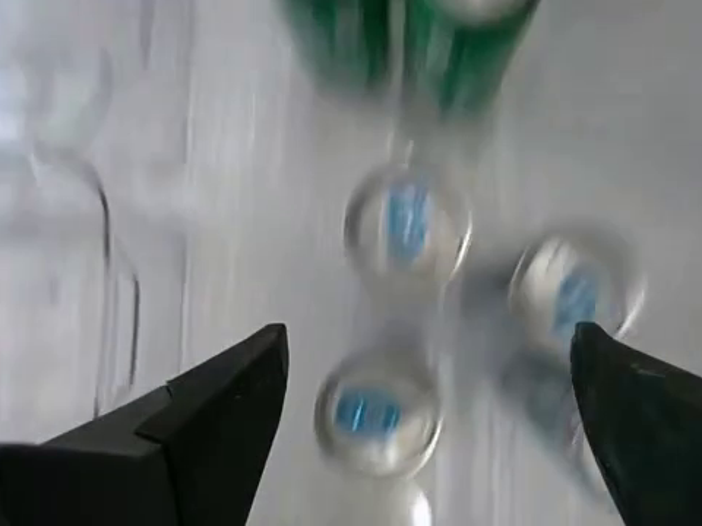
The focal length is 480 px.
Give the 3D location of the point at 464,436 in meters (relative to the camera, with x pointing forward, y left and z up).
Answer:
(0.306, -0.075, -0.114)

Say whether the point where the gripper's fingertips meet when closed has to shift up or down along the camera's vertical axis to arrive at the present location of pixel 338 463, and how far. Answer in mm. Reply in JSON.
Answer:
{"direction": "down", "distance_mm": 114}

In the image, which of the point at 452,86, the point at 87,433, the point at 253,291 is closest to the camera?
the point at 87,433

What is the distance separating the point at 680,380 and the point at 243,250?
280 mm

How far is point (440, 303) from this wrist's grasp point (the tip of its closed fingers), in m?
0.204

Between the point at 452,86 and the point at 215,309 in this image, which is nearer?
the point at 452,86

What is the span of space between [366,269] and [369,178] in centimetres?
6.0

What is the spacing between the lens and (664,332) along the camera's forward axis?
292mm

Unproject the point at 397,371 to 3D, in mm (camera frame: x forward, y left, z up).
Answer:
(311, -31, -72)

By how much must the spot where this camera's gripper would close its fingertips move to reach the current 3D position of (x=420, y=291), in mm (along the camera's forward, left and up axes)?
(201, -27, 1)

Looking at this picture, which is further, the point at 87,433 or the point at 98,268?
the point at 98,268

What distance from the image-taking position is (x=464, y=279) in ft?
1.005

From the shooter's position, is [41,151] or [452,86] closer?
[452,86]

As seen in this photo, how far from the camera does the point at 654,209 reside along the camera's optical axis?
0.293 m

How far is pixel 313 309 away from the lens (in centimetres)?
31.7

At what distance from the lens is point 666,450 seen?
2.71 inches

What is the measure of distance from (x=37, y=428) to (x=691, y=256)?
0.452 metres

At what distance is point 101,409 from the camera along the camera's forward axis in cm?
33.2

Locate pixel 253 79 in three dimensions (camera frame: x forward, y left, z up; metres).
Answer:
(0.323, 0.064, 0.123)

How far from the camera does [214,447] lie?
0.241 ft

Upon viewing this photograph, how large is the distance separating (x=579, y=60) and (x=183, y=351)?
32.6 cm

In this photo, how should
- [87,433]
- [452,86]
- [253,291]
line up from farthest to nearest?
[253,291], [452,86], [87,433]

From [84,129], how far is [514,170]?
0.291 metres

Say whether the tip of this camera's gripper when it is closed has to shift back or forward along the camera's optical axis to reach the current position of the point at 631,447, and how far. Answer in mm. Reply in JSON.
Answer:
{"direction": "back", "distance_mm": 30}

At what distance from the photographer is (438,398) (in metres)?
0.308

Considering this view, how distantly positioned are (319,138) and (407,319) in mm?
133

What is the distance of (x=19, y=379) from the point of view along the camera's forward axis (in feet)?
1.108
